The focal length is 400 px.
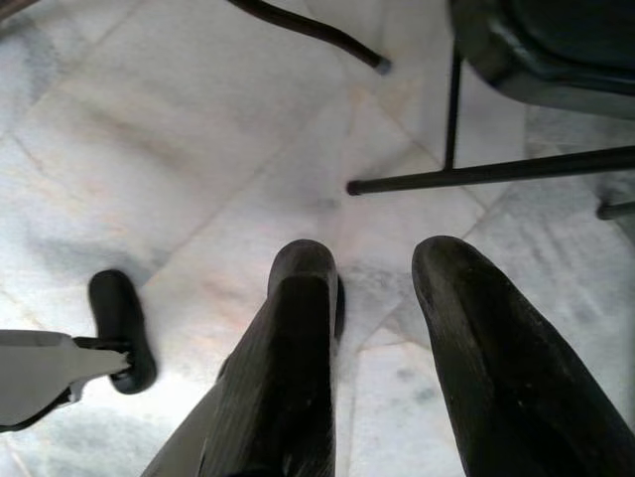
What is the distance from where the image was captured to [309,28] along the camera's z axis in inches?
22.48

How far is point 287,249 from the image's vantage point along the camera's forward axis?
0.14m

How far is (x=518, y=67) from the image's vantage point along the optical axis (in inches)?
9.79

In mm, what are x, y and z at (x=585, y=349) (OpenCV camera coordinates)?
(467, 199, 691)

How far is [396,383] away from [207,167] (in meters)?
0.47

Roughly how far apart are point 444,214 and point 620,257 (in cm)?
32.6

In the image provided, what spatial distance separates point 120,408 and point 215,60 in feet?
1.91

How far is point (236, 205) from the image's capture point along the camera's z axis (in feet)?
2.12

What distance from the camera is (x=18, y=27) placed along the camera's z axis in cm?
62.1

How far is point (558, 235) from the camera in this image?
68.4 centimetres

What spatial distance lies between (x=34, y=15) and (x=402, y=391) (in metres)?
0.84

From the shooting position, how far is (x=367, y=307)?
0.66m

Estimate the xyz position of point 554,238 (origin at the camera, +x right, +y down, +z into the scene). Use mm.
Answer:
(406, 7, 683)

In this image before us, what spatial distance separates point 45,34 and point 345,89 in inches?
18.98

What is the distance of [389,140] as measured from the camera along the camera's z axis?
2.127 feet

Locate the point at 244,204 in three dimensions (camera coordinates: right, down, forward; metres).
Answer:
(-0.119, -0.050, 0.646)

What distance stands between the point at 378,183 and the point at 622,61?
0.36 meters

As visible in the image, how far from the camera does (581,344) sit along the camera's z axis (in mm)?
690
